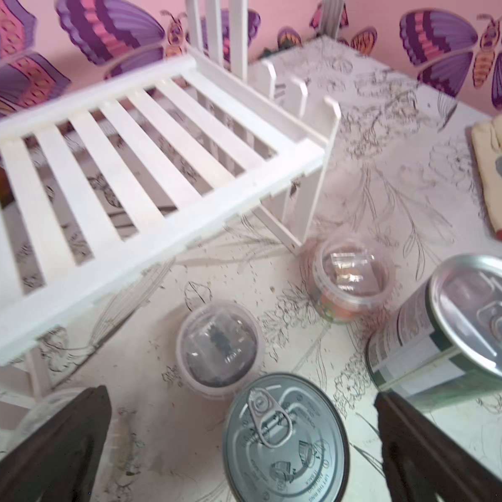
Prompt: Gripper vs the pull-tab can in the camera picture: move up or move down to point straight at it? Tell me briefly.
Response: It has to go down to point at the pull-tab can.

